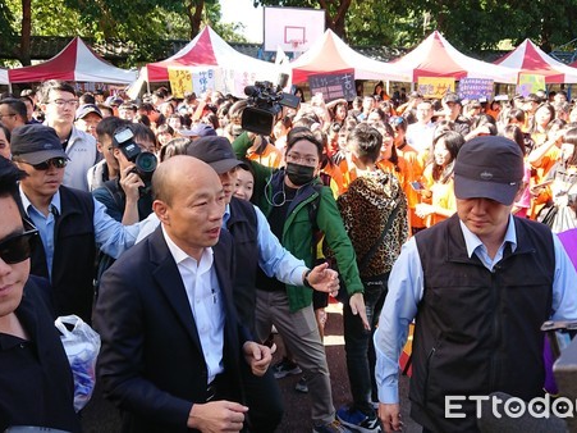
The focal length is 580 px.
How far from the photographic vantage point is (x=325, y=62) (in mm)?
13758

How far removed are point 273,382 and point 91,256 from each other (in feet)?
4.24

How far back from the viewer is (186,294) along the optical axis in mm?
2101

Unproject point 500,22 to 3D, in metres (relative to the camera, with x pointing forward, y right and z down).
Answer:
(26.81, 9.83, -8.97)

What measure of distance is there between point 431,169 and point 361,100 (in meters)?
7.72

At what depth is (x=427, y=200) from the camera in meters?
5.44

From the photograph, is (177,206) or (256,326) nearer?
(177,206)

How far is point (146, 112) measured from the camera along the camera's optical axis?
901cm

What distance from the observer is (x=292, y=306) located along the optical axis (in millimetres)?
3418

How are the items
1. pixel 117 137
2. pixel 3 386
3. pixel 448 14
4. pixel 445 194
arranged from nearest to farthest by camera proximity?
1. pixel 3 386
2. pixel 117 137
3. pixel 445 194
4. pixel 448 14

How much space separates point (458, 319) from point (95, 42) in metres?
28.0

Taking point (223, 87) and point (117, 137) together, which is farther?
point (223, 87)

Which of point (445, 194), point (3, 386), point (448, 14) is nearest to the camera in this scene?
point (3, 386)

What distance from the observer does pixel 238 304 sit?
290 centimetres

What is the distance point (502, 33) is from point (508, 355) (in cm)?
2777

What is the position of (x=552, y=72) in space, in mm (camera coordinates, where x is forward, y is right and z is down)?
(16566, 7546, -4119)

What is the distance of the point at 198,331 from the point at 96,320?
37cm

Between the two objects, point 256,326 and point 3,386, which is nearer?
point 3,386

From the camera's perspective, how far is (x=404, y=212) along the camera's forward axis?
382 cm

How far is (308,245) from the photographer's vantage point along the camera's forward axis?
3.63 meters

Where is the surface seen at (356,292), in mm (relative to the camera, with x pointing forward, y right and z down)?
(3180, 372, 417)

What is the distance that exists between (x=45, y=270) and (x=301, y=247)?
57.9 inches

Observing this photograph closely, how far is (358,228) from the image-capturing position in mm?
3720
